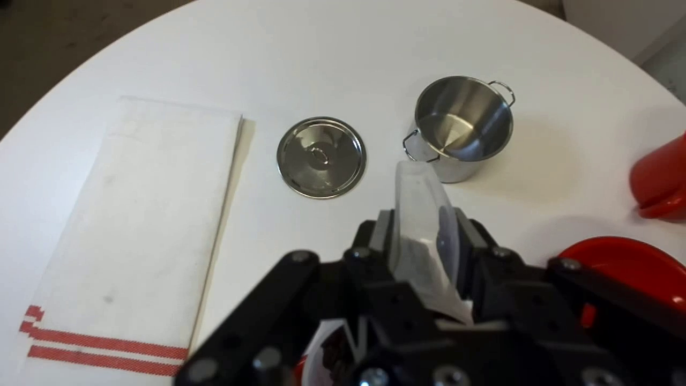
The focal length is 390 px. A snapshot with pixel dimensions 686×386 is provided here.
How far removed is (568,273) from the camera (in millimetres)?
118

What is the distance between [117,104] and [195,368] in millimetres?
444

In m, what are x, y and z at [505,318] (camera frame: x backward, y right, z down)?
(-0.099, 0.041, 0.032)

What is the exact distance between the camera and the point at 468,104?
0.410 metres

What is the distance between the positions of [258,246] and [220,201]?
2.42 inches

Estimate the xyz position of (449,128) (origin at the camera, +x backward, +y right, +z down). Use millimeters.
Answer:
(-429, 117, -70)

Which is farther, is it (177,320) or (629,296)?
(177,320)

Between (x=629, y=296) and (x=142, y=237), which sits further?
(x=142, y=237)

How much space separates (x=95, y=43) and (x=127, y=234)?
1176 mm

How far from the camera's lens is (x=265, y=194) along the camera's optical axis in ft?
1.362

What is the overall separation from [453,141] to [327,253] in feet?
0.593

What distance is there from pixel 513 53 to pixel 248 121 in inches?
12.93

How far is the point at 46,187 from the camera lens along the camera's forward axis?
418mm

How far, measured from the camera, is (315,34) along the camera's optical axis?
475mm

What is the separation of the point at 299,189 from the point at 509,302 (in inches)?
13.06

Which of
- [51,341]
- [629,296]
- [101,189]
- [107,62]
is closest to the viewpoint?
[629,296]

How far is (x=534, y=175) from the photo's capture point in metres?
0.432

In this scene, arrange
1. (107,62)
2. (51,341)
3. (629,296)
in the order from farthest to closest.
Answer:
(107,62) > (51,341) > (629,296)

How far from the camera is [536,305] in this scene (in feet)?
0.309

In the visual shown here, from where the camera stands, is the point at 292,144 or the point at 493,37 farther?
the point at 493,37

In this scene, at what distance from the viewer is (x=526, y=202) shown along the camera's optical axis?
1.383 feet

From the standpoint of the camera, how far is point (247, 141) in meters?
0.433

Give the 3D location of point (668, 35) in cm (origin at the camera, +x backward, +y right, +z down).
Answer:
(-94.7, 78.3, -38.0)
